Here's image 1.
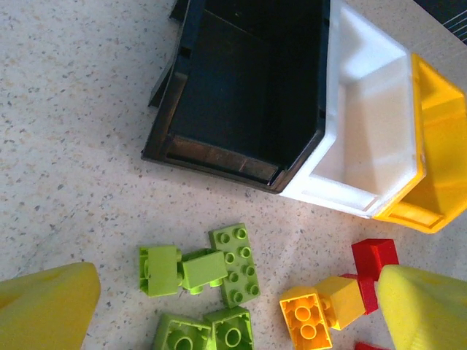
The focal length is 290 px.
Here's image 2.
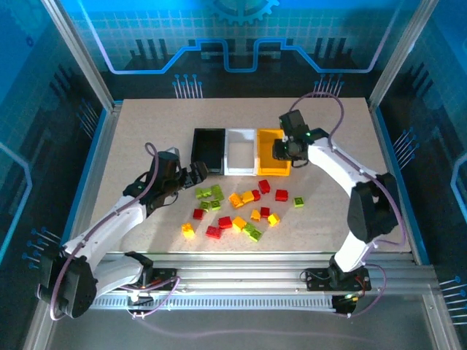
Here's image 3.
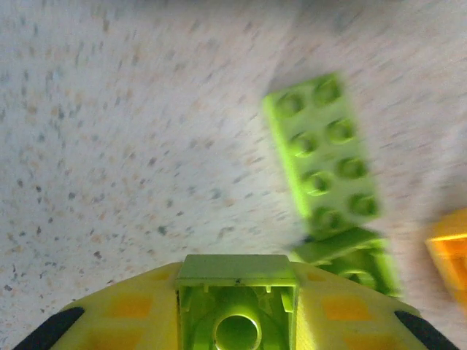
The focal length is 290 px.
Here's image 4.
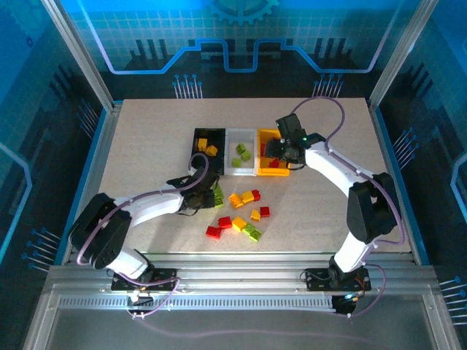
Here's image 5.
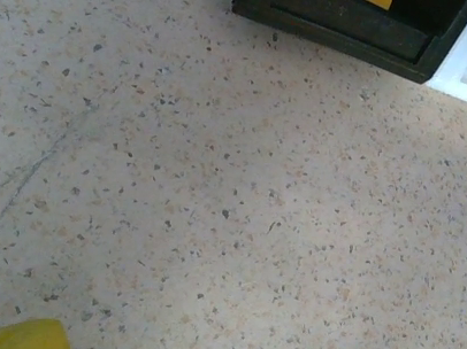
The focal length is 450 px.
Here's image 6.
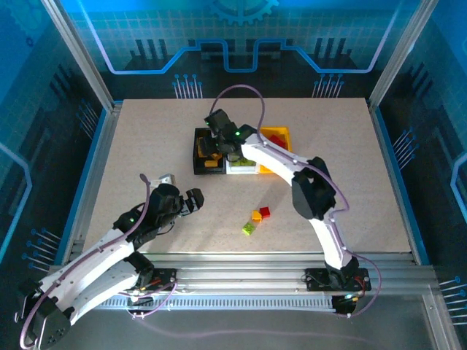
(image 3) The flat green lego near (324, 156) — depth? Looks like 4.4 inches.
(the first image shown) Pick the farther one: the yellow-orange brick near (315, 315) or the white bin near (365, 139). The farther one is the white bin.
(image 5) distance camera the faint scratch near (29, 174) It's roughly 7.5 inches from the lens.
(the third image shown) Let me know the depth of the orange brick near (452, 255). 4.5 inches, roughly.
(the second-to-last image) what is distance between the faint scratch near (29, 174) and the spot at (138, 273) It comes to 2.4 inches.
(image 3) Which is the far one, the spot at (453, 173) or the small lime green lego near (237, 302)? That would be the spot at (453, 173).
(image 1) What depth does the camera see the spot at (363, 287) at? It's 10.7 inches away.
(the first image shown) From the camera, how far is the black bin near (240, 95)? Somewhere near 10.9 inches.
